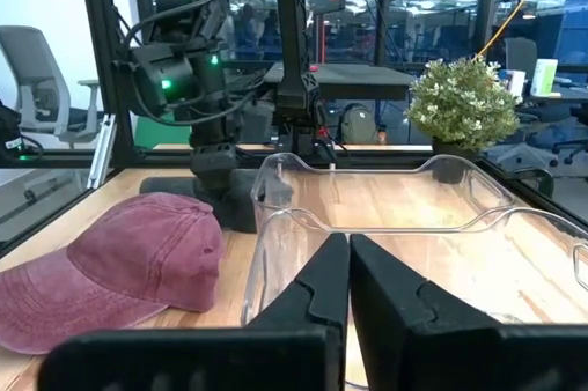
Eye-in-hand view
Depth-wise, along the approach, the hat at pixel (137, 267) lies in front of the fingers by 0.207 metres.
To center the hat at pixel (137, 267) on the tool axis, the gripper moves 0.182 metres to the left and 0.144 metres down.
